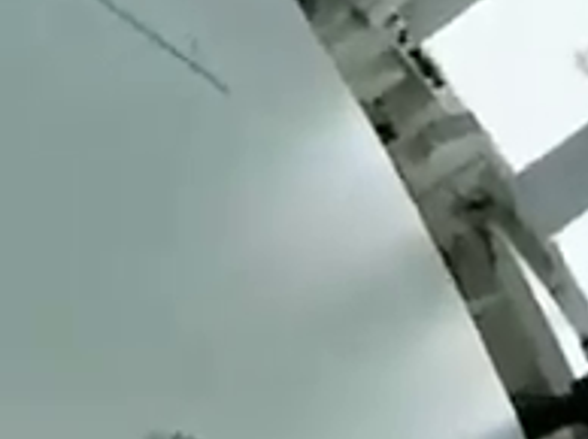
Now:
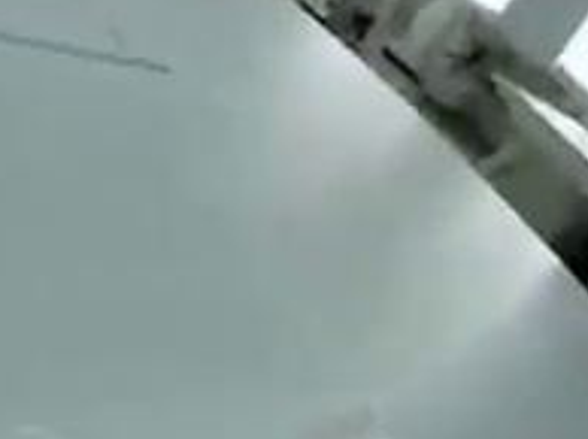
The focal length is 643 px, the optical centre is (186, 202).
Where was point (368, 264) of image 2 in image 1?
[355, 353]
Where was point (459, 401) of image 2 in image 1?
out of view
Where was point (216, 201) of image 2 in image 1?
[238, 234]
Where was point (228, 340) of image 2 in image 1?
[216, 375]
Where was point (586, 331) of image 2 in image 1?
out of view
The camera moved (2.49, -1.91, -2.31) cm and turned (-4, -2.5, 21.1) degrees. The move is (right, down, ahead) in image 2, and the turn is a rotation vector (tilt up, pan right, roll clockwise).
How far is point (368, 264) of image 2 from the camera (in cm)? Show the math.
Same point in image 1: (355, 353)
Lens distortion: too large to triangulate
Depth by eye ≈ 39.3 cm
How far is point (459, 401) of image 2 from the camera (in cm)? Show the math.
Same point in image 1: out of view, so can't triangulate
Depth by eye ≈ 32.3 cm
